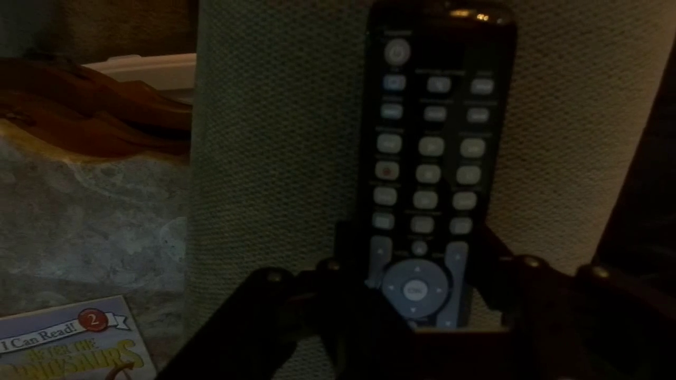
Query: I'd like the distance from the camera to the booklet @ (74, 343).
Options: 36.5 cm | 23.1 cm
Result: 36.5 cm
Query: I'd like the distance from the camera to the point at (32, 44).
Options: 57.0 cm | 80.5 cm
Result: 80.5 cm
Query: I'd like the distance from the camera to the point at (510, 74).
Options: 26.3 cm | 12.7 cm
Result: 12.7 cm
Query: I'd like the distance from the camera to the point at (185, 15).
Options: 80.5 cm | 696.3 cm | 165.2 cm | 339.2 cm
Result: 80.5 cm
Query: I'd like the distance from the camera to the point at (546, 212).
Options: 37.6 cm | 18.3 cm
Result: 18.3 cm
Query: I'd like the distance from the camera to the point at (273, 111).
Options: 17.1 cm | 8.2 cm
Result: 17.1 cm
